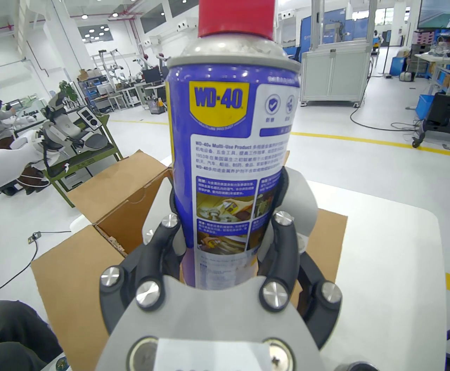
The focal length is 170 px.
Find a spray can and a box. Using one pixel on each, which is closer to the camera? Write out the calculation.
Spray can: pixel (233, 85), depth ≈ 5.7 cm
Box: pixel (116, 200), depth ≈ 40.5 cm
Comparison: 5.7 < 40.5
Answer: spray can
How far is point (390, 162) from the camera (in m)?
1.454
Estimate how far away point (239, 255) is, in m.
0.098
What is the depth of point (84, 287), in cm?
23.8
